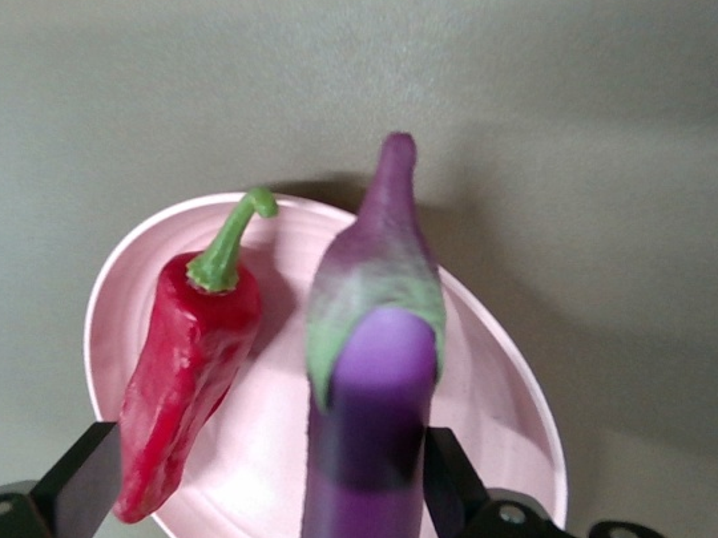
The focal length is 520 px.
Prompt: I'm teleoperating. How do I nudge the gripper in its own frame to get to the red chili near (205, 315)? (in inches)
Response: left: 0.9 in; up: 1.7 in; forward: 0.5 in

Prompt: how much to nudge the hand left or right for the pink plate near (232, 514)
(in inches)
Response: left: 1.0 in

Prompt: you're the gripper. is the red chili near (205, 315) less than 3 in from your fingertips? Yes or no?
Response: yes

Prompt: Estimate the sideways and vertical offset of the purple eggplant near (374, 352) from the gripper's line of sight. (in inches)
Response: right: 1.0 in; up: 1.8 in

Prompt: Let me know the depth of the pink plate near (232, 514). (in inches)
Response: 9.9 in

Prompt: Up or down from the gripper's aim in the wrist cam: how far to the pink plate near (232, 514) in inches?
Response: down: 2.7 in

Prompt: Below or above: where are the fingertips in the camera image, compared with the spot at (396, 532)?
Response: above

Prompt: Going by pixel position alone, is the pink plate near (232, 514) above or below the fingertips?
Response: below

